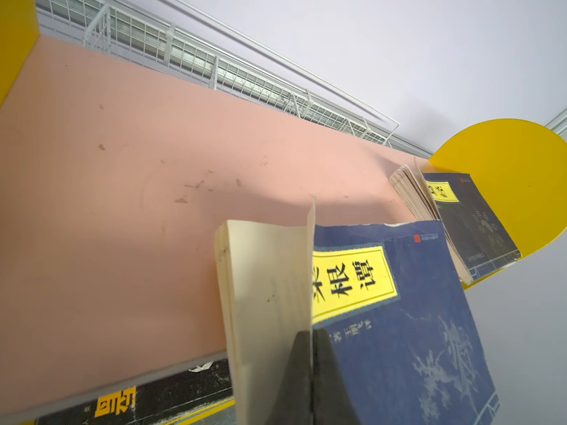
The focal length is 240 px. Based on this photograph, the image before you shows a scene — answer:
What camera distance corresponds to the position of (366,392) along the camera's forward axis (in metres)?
0.102

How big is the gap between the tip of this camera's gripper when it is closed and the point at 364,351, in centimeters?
3.6

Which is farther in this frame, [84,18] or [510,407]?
[510,407]

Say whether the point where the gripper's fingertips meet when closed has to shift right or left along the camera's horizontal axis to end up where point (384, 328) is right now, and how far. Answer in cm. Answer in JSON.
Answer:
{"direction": "right", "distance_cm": 4.5}

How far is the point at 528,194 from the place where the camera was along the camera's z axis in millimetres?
293

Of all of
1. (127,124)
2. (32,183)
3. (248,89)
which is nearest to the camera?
(32,183)

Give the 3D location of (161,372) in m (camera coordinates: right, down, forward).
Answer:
(-0.043, 0.053, 0.091)

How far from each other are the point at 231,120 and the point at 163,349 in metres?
0.162

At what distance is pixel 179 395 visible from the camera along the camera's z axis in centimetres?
24.1

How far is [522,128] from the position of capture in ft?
0.983

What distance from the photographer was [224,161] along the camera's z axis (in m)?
0.169

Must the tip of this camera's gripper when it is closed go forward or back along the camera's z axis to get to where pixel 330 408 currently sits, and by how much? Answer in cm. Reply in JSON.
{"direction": "back", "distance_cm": 3.6}

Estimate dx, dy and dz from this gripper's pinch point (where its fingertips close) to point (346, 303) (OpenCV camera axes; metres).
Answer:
(0.023, -0.007, 0.023)

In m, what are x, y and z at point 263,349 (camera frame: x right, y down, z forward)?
(-0.007, 0.049, 0.093)

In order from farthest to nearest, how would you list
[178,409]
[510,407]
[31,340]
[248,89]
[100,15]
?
[510,407] > [248,89] > [100,15] > [178,409] > [31,340]

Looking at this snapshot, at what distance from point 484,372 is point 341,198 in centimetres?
15.2

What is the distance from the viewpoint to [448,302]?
0.163 m

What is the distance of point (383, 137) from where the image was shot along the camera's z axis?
0.431 m

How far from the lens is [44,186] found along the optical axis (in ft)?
0.366

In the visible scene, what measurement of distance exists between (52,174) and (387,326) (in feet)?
0.572

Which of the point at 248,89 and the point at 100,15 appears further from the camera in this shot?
the point at 248,89

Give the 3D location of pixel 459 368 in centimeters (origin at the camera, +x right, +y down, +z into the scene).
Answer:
(11.1, 9.2, 14.1)

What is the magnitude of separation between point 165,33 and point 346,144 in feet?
0.799

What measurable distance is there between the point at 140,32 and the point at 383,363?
380mm

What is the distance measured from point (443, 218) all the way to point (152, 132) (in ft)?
0.897

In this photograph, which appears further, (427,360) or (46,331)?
(427,360)

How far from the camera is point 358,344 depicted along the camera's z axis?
0.110m
